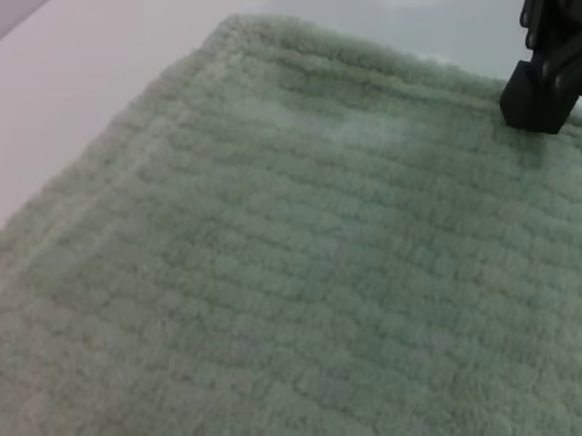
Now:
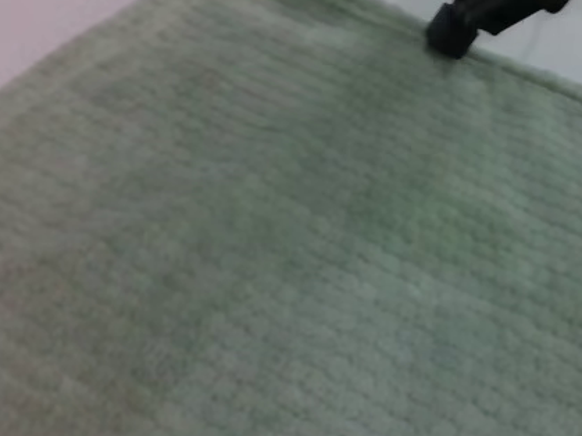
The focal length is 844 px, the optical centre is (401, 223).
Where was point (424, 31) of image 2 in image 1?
[496, 98]
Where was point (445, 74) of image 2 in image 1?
[536, 157]
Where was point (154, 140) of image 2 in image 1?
[138, 349]
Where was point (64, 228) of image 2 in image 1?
out of view
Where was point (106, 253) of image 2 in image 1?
out of view
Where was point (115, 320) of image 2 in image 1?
out of view
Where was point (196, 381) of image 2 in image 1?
out of view
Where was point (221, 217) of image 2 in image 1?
out of view
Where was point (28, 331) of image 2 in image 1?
out of view
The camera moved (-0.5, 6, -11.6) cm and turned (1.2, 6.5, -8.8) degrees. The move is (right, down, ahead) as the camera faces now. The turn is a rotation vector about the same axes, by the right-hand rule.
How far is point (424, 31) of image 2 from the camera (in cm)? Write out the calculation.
Match in image 1: (496, 98)
Lens distortion: small
With the camera's turn undone = (496, 98) rotated by (-1.2, -6.5, 8.8) degrees = (417, 125)
Parallax in y = 125 - 31 = 94 px
Pixels from centre = 125 - 223 = -98 px
Depth = (focal length · move down - pixels from centre · move ahead) / parallax = (844 · 6 - (-98) · (-11.6)) / 94 = (5064 - 1136.8) / 94 = 3927.2 / 94 = 41.8 cm
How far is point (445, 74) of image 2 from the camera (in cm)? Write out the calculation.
Match in image 1: (536, 157)
Lens distortion: small
With the camera's turn undone = (536, 157) rotated by (-1.2, -6.5, 8.8) degrees = (446, 189)
Parallax in y = 189 - 74 = 115 px
Pixels from centre = 189 - 223 = -34 px
Depth = (focal length · move down - pixels from centre · move ahead) / parallax = (844 · 6 - (-34) · (-11.6)) / 115 = (5064 - 394.4) / 115 = 4669.6 / 115 = 40.6 cm
